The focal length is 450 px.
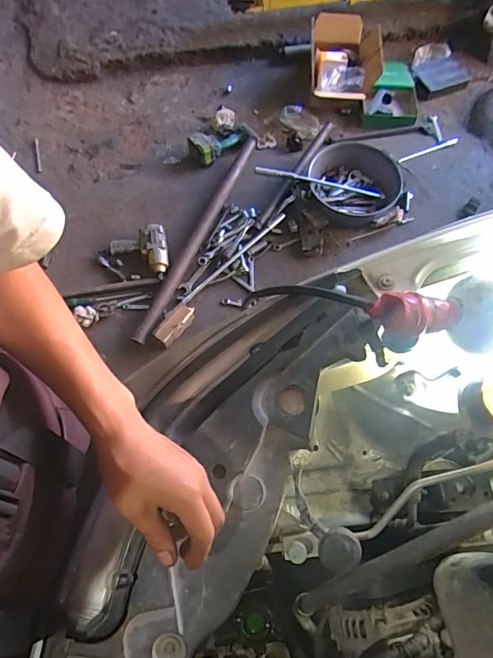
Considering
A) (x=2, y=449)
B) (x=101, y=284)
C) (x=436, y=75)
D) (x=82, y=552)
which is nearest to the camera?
(x=2, y=449)

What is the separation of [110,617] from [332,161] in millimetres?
1781

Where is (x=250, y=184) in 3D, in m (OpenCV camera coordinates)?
(0.012, -0.587, 1.886)

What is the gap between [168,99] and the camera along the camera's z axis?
238.0cm

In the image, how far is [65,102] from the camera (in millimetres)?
2238

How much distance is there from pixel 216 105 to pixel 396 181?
1.074 metres

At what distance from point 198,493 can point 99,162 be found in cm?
203.9

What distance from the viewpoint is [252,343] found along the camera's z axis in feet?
1.623

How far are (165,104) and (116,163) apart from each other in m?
0.476

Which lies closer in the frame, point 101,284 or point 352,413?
point 352,413

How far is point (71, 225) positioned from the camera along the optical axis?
1737mm

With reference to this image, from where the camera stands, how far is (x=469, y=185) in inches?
75.78

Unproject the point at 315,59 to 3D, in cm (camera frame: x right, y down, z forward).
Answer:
(32.4, -128.5, 225.0)

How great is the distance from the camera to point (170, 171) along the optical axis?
2062mm

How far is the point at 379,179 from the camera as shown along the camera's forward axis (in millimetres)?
1851

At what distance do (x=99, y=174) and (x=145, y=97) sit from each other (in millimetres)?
590

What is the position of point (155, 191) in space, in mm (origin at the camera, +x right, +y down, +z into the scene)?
(-391, -581, 1951)

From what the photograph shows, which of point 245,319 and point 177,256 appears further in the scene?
point 177,256

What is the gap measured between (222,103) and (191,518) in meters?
2.350

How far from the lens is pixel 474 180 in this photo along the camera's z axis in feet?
6.236

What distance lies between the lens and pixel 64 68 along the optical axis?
7.721 feet

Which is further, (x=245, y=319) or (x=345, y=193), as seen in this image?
(x=345, y=193)

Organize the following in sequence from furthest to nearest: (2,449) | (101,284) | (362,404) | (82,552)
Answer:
(101,284) → (362,404) → (82,552) → (2,449)
